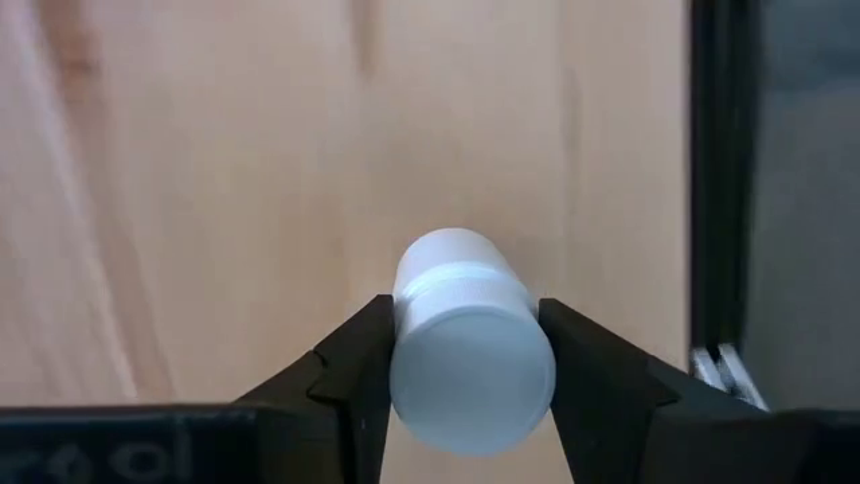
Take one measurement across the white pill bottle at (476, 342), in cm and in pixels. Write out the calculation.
True size ≈ 3.3 cm
Edges: (395, 342), (548, 342)
Apparent size = 548 − 395 = 153 px
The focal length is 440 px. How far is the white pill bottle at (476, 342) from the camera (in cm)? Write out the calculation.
Distance from the camera = focal length × true size / apparent size = 440 × 3.3 / 153 = 9.5 cm
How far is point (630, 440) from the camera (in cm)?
6.7
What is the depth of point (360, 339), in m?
0.08
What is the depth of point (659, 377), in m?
0.07
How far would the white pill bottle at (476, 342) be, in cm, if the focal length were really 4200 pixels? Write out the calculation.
Distance from the camera = focal length × true size / apparent size = 4200 × 3.3 / 153 = 90.6 cm
